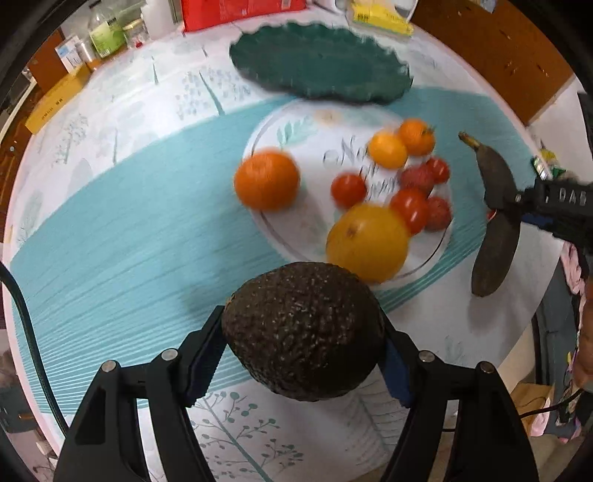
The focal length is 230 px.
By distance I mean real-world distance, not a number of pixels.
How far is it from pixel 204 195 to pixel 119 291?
0.108m

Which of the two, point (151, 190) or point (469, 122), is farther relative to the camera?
point (469, 122)

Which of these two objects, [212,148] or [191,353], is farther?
[212,148]

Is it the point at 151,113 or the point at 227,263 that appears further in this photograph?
the point at 151,113

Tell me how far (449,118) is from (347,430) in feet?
1.262

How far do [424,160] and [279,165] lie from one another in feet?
0.522

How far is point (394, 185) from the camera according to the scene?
18.5cm

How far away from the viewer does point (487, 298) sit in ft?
0.543

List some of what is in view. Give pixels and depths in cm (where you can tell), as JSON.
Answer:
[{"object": "empty green scalloped dish", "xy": [318, 61]}, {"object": "dark bumpy avocado", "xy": [302, 329], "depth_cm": 7.5}, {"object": "white plate", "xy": [270, 230], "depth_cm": 16.6}, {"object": "yellow citrus fruit", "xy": [366, 243], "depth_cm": 12.1}]

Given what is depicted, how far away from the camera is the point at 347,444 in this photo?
0.128 meters

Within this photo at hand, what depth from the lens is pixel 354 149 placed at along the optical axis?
19.1cm

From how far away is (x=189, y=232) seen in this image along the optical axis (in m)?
0.161

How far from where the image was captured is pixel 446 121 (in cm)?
22.3

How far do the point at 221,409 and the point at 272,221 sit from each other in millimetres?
147

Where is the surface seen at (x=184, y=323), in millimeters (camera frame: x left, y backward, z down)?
(80, -144, 51)

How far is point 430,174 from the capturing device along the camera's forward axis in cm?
16.1

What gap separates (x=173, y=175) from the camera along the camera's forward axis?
172 mm

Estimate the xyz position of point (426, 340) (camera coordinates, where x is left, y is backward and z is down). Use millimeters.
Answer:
(-107, -153, 73)
